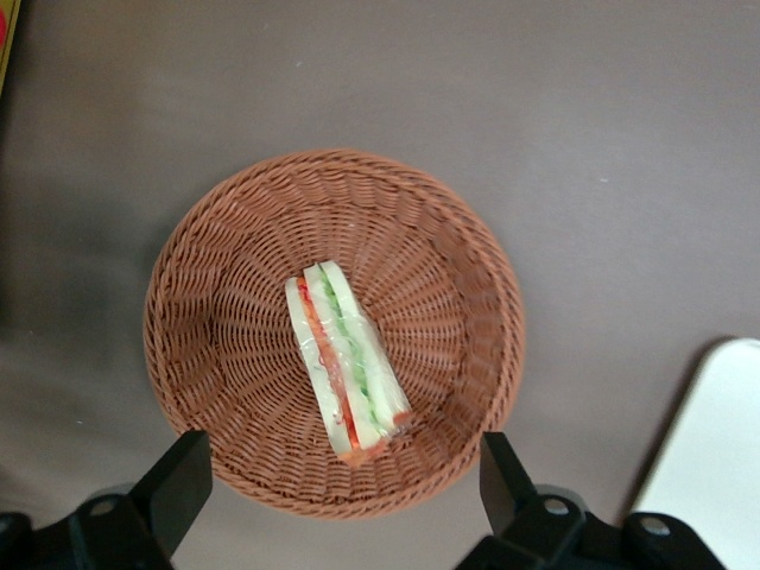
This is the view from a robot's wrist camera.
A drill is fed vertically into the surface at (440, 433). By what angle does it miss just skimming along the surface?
27°
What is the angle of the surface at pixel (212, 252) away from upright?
28°
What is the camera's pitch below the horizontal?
81°
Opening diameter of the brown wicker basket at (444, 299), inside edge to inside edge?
273 millimetres
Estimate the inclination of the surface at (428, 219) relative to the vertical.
27°
